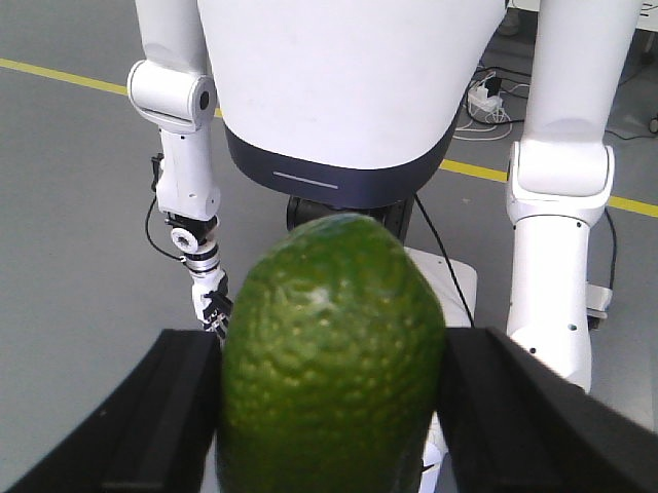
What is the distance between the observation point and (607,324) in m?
1.35

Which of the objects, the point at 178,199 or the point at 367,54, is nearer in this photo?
the point at 367,54

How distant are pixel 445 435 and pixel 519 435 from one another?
35mm

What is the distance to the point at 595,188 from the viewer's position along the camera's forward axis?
1.681ft

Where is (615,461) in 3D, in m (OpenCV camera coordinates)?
(0.037, 0.030, 0.066)

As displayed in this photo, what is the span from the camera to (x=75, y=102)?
7.123 feet

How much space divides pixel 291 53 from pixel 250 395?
39.1 centimetres

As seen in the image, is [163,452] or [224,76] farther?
[224,76]

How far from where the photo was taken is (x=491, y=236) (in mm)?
1581

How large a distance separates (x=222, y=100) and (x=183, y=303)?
98.9 centimetres

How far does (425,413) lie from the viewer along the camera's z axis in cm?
11.6

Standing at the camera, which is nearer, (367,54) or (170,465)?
(170,465)

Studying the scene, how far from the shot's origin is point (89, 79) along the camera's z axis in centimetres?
229.4

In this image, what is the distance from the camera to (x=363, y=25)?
16.24 inches

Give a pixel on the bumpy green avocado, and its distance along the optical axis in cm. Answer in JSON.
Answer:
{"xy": [334, 349], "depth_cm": 10.0}

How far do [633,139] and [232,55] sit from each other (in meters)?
1.89

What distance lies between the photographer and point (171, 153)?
0.73 metres

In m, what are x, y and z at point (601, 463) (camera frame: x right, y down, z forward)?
(0.036, 0.031, 0.067)
